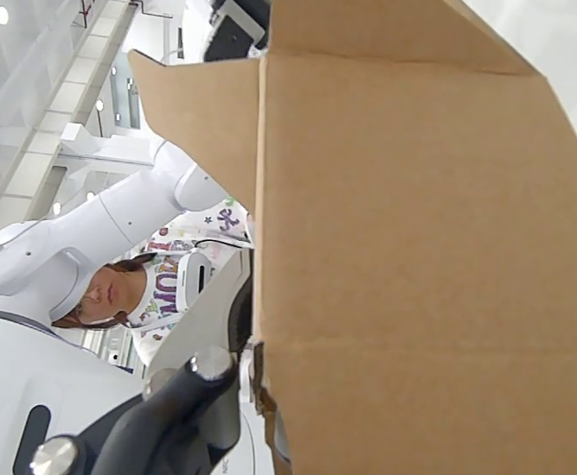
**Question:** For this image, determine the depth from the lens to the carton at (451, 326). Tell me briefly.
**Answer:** 7.0 centimetres or so.

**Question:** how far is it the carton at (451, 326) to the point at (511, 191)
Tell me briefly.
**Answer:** 3.9 centimetres or so.

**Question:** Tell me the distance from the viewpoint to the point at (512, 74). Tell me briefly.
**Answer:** Looks like 11.5 centimetres.

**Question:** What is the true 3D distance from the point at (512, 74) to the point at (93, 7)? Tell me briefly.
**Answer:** Looks like 842.7 centimetres.

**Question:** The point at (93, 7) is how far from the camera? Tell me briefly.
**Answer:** Its depth is about 679.2 centimetres.

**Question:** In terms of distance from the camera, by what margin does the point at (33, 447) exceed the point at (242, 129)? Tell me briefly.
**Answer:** Close to 25.4 centimetres.

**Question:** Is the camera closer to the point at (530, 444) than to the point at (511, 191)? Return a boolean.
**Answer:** true

